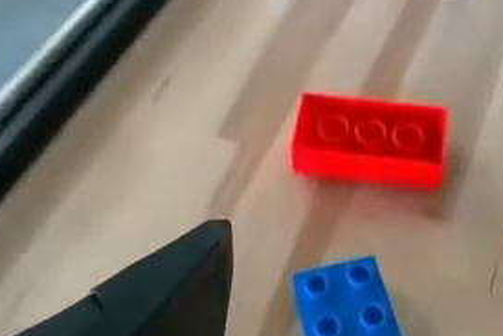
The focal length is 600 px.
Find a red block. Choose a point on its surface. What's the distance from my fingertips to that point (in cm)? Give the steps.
Where the fingertips would meet: pixel (384, 252), depth ≈ 11.0 cm
Red block: pixel (364, 140), depth ≈ 24.9 cm
Ahead = object depth − fingertip depth = 24.9 − 11.0 = 13.9 cm
Right of the fingertips ≈ 0.5 cm
Down from the fingertips ≈ -2.2 cm
Distance = √(ahead² + right² + down²) = √(13.9² + 0.5² + (-2.2)²) = 14.1 cm
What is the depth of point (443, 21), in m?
0.322
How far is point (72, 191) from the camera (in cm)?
26.1
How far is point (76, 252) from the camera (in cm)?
24.4
